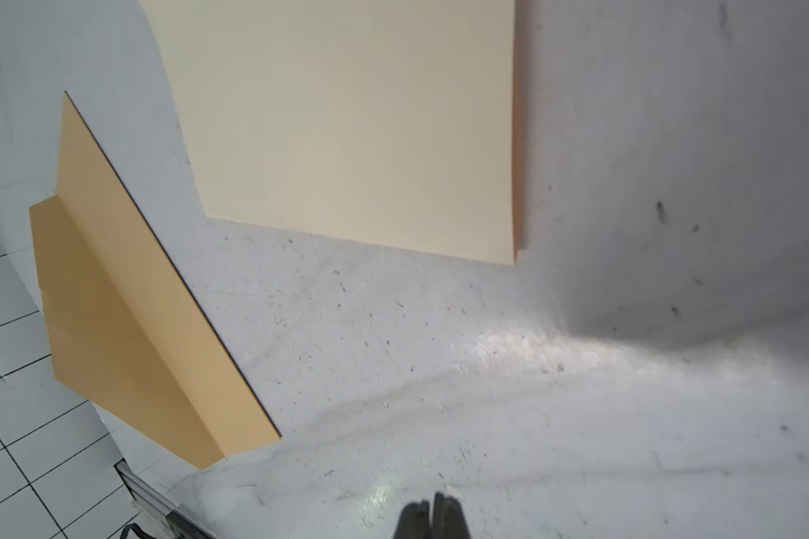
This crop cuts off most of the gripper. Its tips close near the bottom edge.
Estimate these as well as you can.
<question>Looking at the gripper, is the darker tan envelope at x=125, y=327 off to its left or its right?</question>
<answer>left</answer>
<question>what correction lines the end effector up with the sheet at x=353, y=76? horizontal and vertical</question>
<answer>left 0.025 m / up 0.085 m</answer>
<question>Along the line the hand is pointing, how far ahead of the fingertips does the sheet at x=353, y=76 lie?</question>
<answer>0.070 m</answer>
<question>Moving forward 0.3 m along where it's aimed, does the hand stay short of the darker tan envelope at x=125, y=327?</question>
<answer>no</answer>
